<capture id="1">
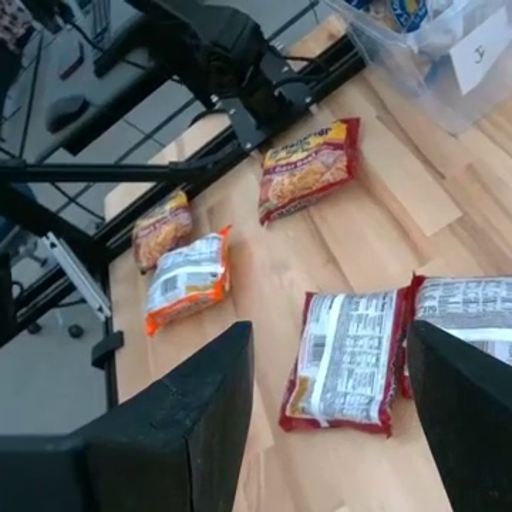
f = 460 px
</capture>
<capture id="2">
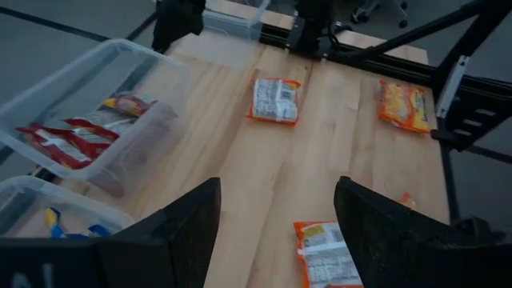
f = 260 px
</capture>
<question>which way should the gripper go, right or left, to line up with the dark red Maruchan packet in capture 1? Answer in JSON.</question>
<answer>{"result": "right"}</answer>
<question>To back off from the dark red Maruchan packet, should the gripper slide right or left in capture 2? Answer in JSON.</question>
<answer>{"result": "right"}</answer>
